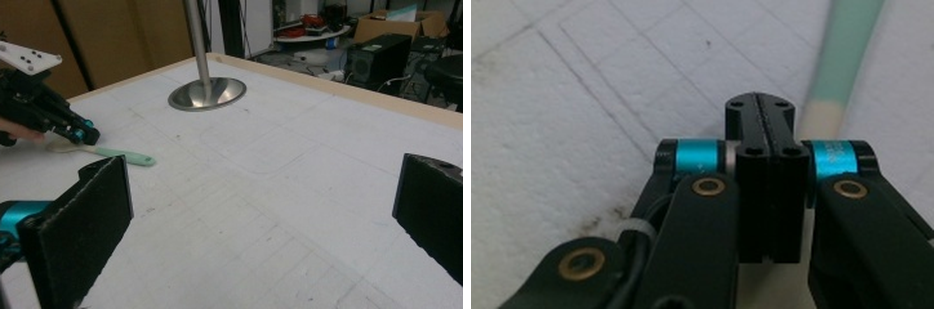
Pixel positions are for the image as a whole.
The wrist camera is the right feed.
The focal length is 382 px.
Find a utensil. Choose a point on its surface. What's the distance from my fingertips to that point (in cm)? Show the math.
Where the fingertips would meet: at (752, 134), depth ≈ 11.4 cm
Utensil: at (859, 13), depth ≈ 13.6 cm
Forward = object depth - fingertip depth = 13.6 - 11.4 = 2.2 cm
Right of the fingertips ≈ 4.0 cm
Down from the fingertips ≈ -4.2 cm
Straight-line distance = sqrt(forward^2 + right^2 + down^2) = sqrt(2.2^2 + 4.0^2 + (-4.2)^2) = 6.2 cm
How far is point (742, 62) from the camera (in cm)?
12.8
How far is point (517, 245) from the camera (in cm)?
10.2
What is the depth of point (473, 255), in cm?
10.0
